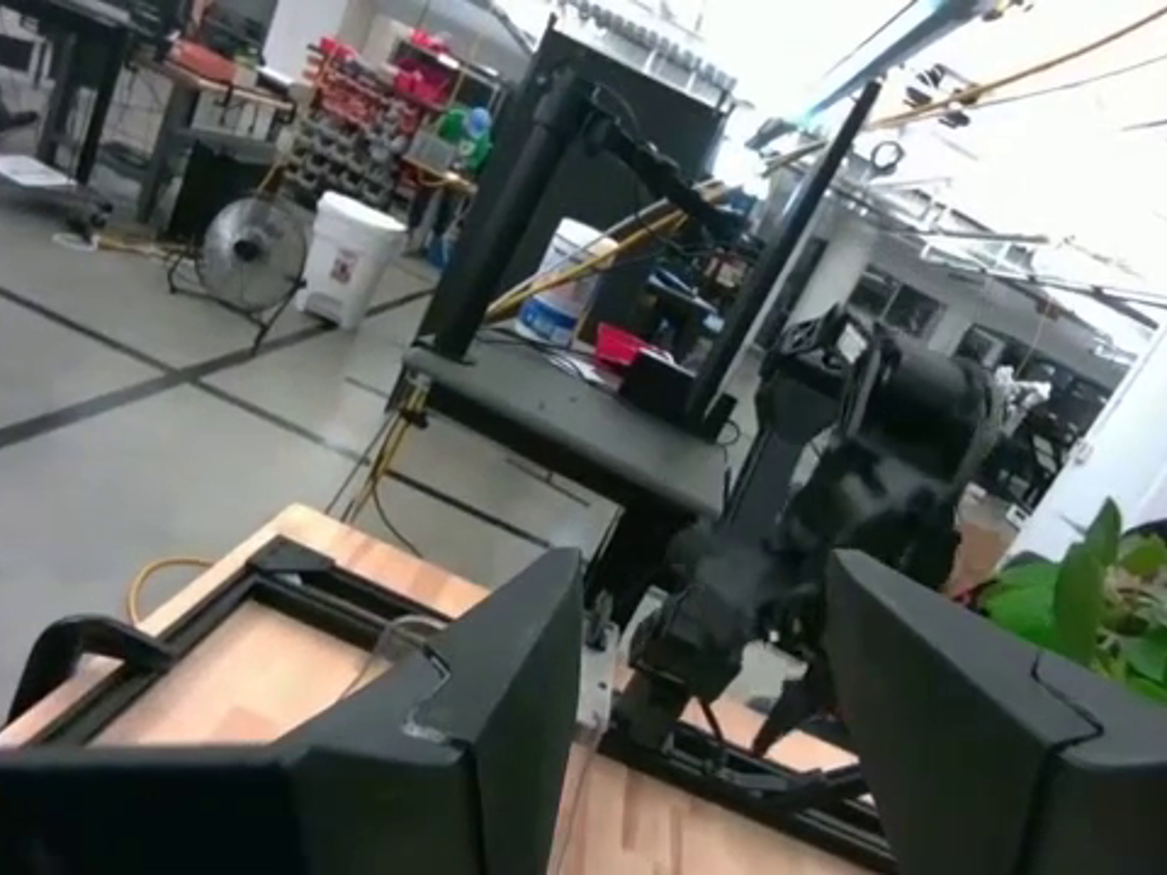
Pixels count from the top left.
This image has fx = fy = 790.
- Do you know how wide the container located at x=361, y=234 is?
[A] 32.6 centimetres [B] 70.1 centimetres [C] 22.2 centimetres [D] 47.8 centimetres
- [A]
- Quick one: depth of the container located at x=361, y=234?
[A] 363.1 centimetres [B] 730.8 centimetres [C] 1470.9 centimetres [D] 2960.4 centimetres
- [A]
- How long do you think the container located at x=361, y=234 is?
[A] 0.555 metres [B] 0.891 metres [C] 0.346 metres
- [A]
